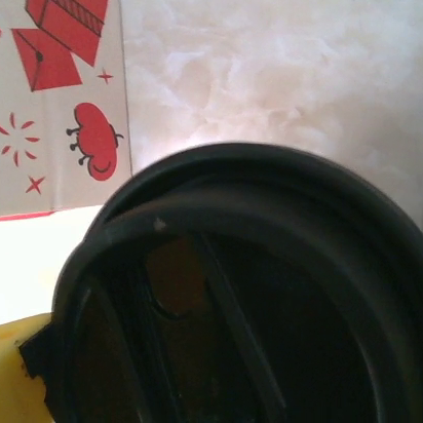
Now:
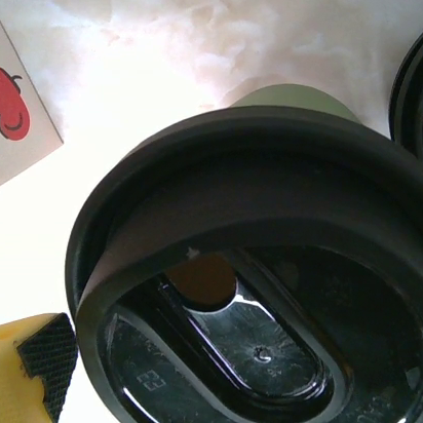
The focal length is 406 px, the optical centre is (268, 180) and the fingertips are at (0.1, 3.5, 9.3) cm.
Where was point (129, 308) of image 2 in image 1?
[104, 287]
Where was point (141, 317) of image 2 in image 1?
[110, 300]
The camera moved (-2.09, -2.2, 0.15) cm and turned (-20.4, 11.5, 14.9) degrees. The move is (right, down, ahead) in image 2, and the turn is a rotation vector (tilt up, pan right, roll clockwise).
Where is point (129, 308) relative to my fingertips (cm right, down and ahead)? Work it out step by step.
Match in image 1: (104, 287)
Lens distortion: small
With the camera's turn undone = (104, 287) rotated by (20.4, -11.5, -14.9) degrees = (28, 196)
Parallax in y = 196 - 308 = -112 px
Pixels from centre = 196 - 180 = 16 px
Depth = (focal length * move down - pixels from centre * move ahead) / parallax = (406 * (-2.2) - 16 * 0.15) / (-112) = (-893.2 - 2.4) / (-112) = -895.6 / (-112) = 8.0 cm
Right of the camera = (x - centre x) * depth / focal length = (129 - 268) * 8.0 / 406 = -2.7 cm
Down from the camera = (y - centre y) * depth / focal length = (308 - 180) * 8.0 / 406 = 2.5 cm
From the fingertips = (right, down, depth) - fingertips = (-2.7, 2.5, 8.0) - (0.1, 3.5, 9.3) = (-2.8, -1.0, -1.3) cm
Between the fingers? maybe
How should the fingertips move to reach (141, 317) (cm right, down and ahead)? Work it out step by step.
Match in image 1: (110, 300)
Lens distortion: small
With the camera's turn undone = (110, 300) rotated by (20.4, -11.5, -14.9) degrees = (40, 206)
Parallax in y = 206 - 317 = -111 px
Pixels from centre = 206 - 180 = 26 px
Depth = (focal length * move down - pixels from centre * move ahead) / parallax = (406 * (-2.2) - 26 * 0.15) / (-111) = (-893.2 - 3.9) / (-111) = -897.1 / (-111) = 8.1 cm
Right of the camera = (x - centre x) * depth / focal length = (141 - 268) * 8.1 / 406 = -2.5 cm
Down from the camera = (y - centre y) * depth / focal length = (317 - 180) * 8.1 / 406 = 2.7 cm
From the fingertips = (right, down, depth) - fingertips = (-2.5, 2.7, 8.1) - (0.1, 3.5, 9.3) = (-2.6, -0.8, -1.2) cm
Between the fingers? maybe
